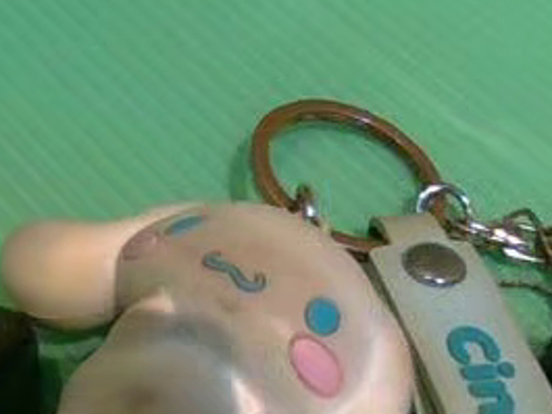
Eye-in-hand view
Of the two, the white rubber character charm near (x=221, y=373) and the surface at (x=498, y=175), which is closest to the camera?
white rubber character charm near (x=221, y=373)
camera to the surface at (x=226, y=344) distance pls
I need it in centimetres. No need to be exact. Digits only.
9
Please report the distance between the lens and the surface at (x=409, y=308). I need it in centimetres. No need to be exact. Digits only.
10
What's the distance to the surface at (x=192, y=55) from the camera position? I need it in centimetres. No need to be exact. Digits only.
13
